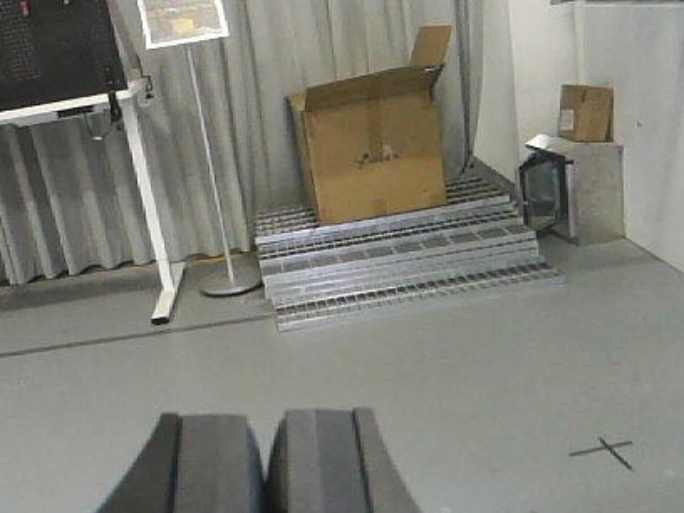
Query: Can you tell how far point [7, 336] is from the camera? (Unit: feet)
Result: 10.1
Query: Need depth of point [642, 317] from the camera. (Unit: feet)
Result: 8.3
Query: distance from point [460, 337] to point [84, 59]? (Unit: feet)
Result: 5.0
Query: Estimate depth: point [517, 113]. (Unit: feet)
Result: 11.7
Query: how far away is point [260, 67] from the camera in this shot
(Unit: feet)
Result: 11.7
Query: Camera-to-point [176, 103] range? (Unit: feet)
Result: 11.5
